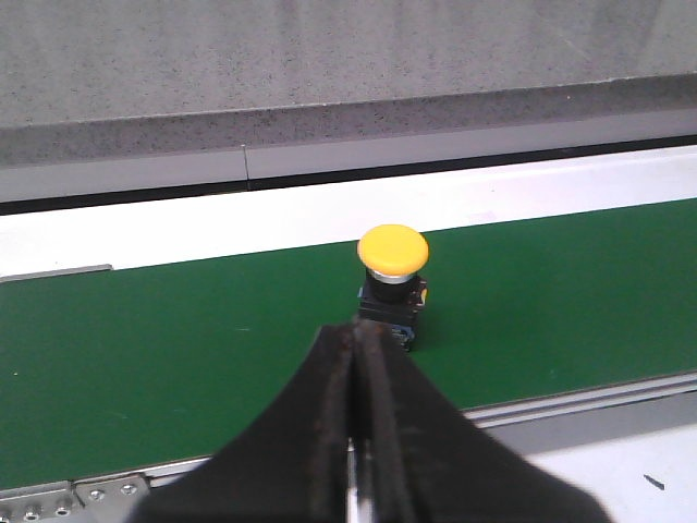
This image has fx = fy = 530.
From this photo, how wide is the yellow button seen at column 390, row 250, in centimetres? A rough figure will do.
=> 4 centimetres.
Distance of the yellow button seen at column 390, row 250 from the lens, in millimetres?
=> 281 millimetres.
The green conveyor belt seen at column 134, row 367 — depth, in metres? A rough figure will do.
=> 0.32 metres.
